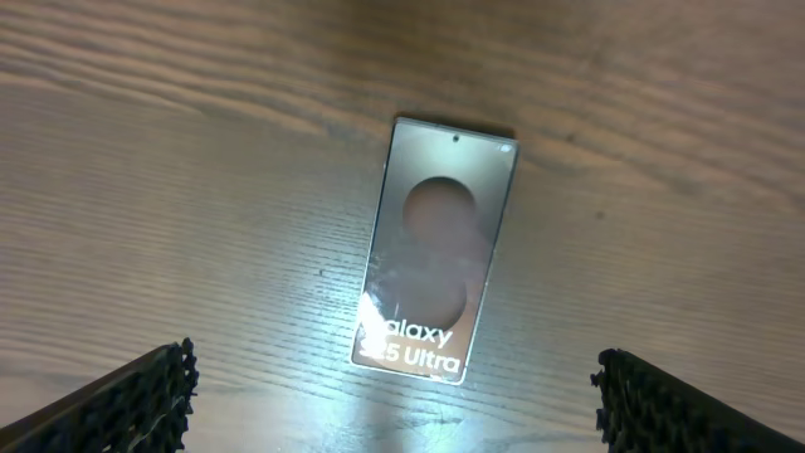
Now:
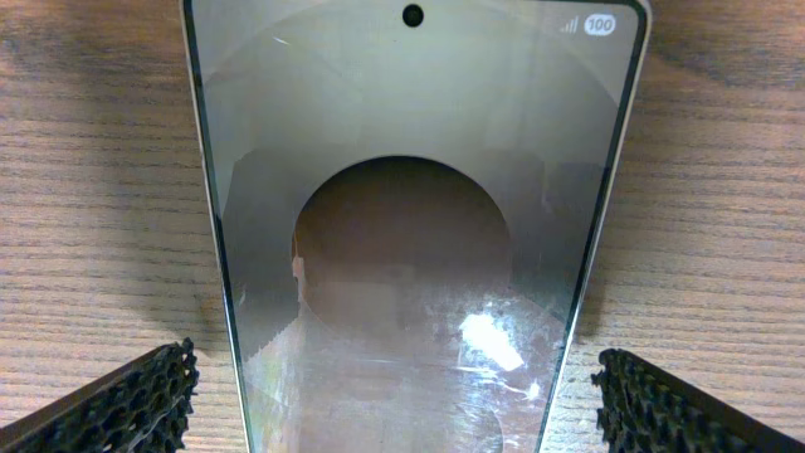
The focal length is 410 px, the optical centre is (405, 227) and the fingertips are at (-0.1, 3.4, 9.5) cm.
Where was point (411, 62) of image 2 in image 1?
[453, 151]
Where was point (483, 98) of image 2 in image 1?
[472, 165]
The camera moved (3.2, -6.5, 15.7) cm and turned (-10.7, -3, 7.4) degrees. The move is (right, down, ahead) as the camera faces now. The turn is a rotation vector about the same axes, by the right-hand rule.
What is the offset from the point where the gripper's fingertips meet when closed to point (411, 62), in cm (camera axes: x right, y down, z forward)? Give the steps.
Match in image 1: (453, 151)
Lens distortion: small
With the camera's turn undone = (453, 151) rotated by (10.7, 3, -7.4) degrees = (462, 60)
Parallax in x = 462 − 411 = 51 px
Pixels from centre = 462 − 405 = 57 px
Depth = (focal length × move right − pixels from centre × move ahead) / parallax = (410 × 3.2 − 57 × 15.7) / 51 = (1312 − 894.9) / 51 = 417.1 / 51 = 8.2 cm
Right of the camera = (x − centre x) × depth / focal length = (411 − 405) × 8.2 / 410 = 0.1 cm
Down from the camera = (y − centre y) × depth / focal length = (62 − 227) × 8.2 / 410 = -3.3 cm
Offset = (right, down, depth) − fingertips = (0.1, -3.3, 8.2) − (-0.1, 3.4, 9.5) = (0.2, -6.7, -1.3) cm
Between the fingers? no
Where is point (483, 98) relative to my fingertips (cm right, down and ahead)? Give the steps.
Match in image 1: (472, 165)
Lens distortion: small
With the camera's turn undone = (472, 165) rotated by (10.7, 3, -7.4) degrees = (484, 72)
Parallax in y = 72 − 98 = -26 px
Pixels from centre = 72 − 227 = -155 px
Depth = (focal length × move down − pixels from centre × move ahead) / parallax = (410 × (-6.5) − (-155) × 15.7) / (-26) = (-2665 − (-2433.5)) / (-26) = -231.5 / (-26) = 8.9 cm
Right of the camera = (x − centre x) × depth / focal length = (483 − 405) × 8.9 / 410 = 1.7 cm
Down from the camera = (y − centre y) × depth / focal length = (98 − 227) × 8.9 / 410 = -2.8 cm
Offset = (right, down, depth) − fingertips = (1.7, -2.8, 8.9) − (-0.1, 3.4, 9.5) = (1.8, -6.2, -0.6) cm
Between the fingers? no
